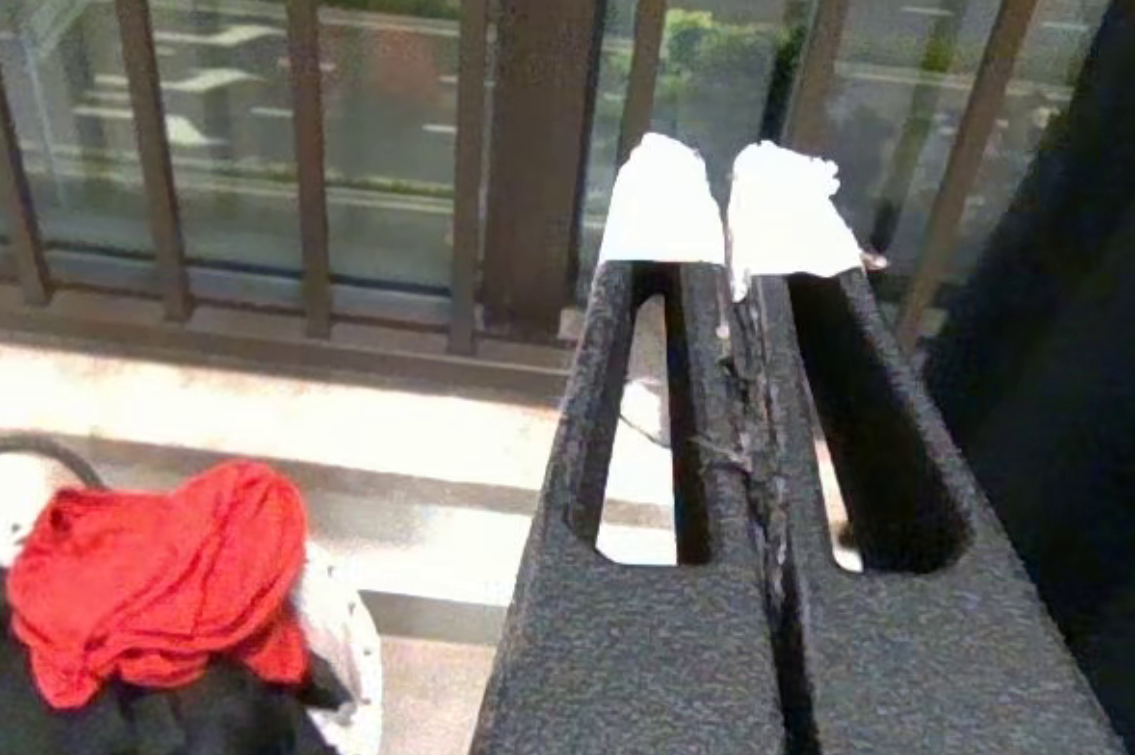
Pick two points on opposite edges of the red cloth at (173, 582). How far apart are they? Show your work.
Physical size ~ 19.8 cm
Edge pixels: (7, 601), (300, 568)
Size in pixels = sqrt((300 - 7)**2 + (601 - 568)**2) = 295 px
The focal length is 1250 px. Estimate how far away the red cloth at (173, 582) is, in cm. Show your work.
Distance from the camera = focal length * physical size / size in pixels = 1250 * 19.8 / 295 = 83.9 cm
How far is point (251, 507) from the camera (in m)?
0.926
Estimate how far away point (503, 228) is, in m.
1.032
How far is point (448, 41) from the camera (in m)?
0.954
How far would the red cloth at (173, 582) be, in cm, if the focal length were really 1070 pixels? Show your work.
Distance from the camera = focal length * physical size / size in pixels = 1070 * 19.8 / 295 = 71.8 cm
